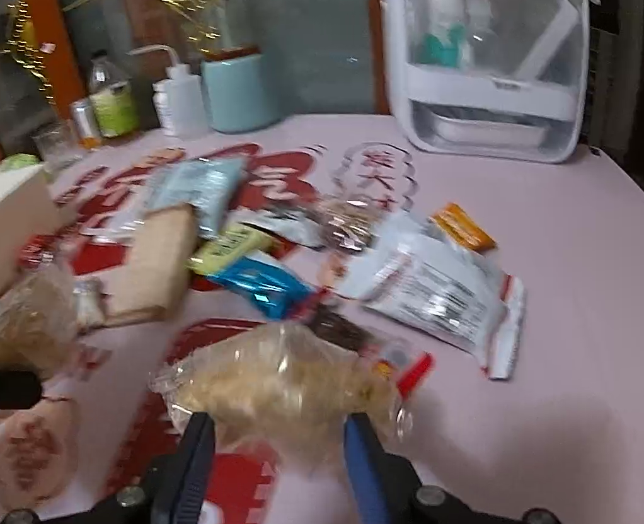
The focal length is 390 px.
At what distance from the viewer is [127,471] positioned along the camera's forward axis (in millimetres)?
172

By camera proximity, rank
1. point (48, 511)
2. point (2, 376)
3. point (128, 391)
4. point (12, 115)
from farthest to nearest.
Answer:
point (12, 115), point (128, 391), point (48, 511), point (2, 376)

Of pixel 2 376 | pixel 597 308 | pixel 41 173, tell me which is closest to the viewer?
pixel 2 376

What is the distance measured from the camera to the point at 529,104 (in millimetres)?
390

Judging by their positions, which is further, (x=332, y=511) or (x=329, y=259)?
(x=329, y=259)

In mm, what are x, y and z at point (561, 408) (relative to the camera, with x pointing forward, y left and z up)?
(189, -149, -81)

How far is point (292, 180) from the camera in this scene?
0.427 m

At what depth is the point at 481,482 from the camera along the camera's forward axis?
162 mm

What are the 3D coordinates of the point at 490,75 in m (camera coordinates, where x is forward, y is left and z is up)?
(0.383, -0.199, 0.222)

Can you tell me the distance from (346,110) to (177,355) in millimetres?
560

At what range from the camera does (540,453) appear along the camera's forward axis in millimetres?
170

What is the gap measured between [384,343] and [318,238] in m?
0.114

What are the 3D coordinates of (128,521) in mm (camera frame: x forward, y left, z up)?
(57, 38, -51)

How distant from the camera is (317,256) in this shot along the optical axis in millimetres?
313

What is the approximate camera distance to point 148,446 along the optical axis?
186mm

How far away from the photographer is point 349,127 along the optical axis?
563 mm

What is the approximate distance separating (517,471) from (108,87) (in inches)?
30.25

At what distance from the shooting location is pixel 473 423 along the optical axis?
0.190 meters

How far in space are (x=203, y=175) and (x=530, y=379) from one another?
1.187ft

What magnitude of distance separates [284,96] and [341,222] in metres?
0.454

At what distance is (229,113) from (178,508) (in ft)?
1.913

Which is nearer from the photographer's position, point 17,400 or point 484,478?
point 17,400
